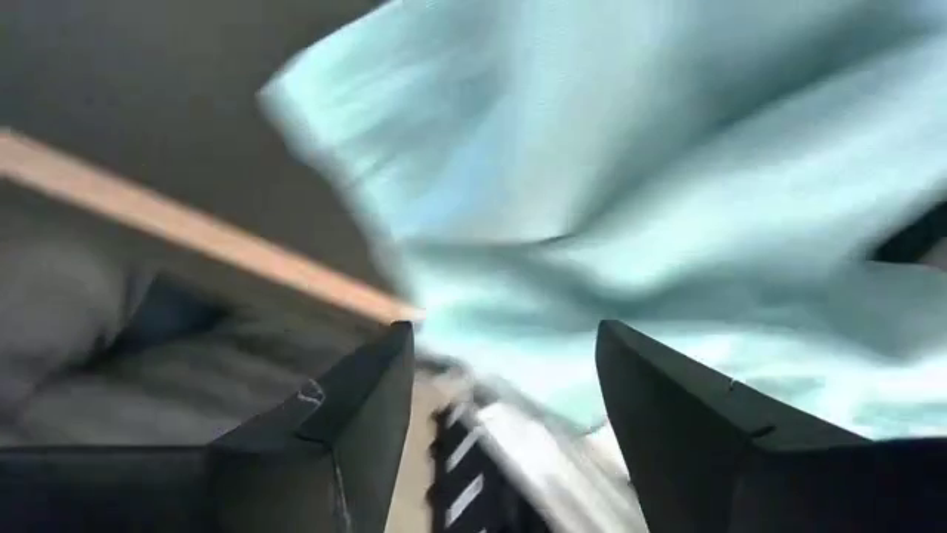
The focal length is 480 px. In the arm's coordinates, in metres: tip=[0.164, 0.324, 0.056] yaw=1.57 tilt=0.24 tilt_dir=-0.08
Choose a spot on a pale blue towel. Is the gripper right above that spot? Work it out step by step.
Pale blue towel: at (651, 193)
Going straight down, the gripper lands at: (505, 195)
Offset right in the picture ≈ 0.052 m
Offset up in the picture ≈ 0.002 m
Picture right, in the arm's axes = (cos(yaw), sin(yaw)) = (cos(1.57), sin(1.57)) = (0.001, 1.000)
Picture up, in the arm's axes = (-sin(yaw), cos(yaw)) = (-1.000, 0.001)
Move = offset right * picture right + offset up * picture up = 0.052 * (0.001, 1.000) + 0.002 * (-1.000, 0.001) = (-0.002, 0.052) m
New position = tip + move = (0.164, 0.324) + (-0.002, 0.052) = (0.162, 0.376) m
Length of the move = sqrt((-0.002)^2 + 0.052^2) = 0.052 m
Lined up (within 0.02 m)? 0.052 >= 0.02, so no
